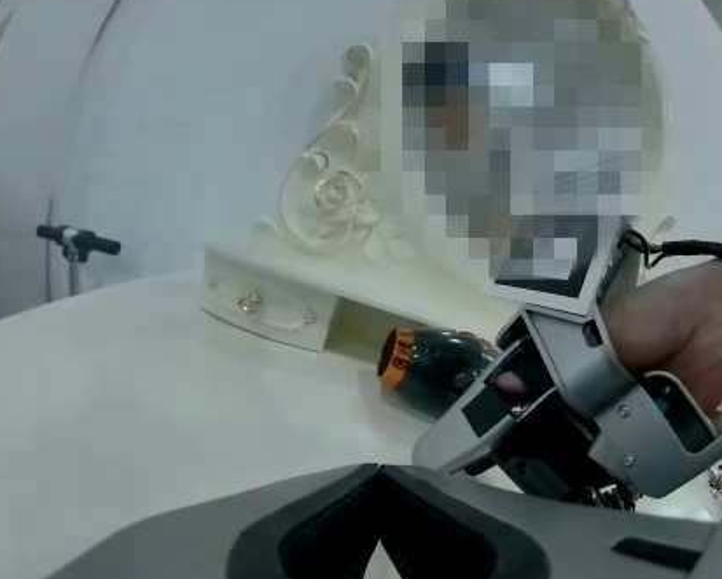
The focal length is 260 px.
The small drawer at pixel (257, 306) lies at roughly 11.3 inches from the camera.
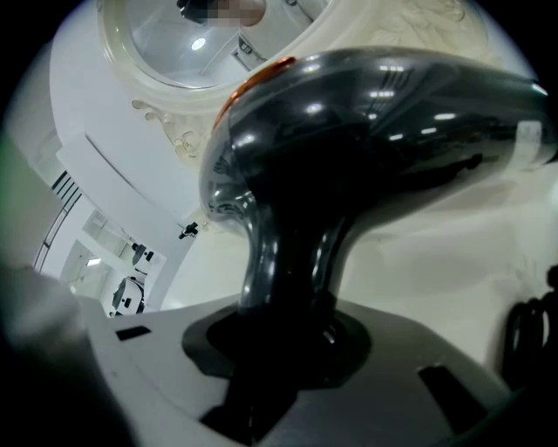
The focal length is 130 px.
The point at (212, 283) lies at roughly 8.2 inches from the camera.
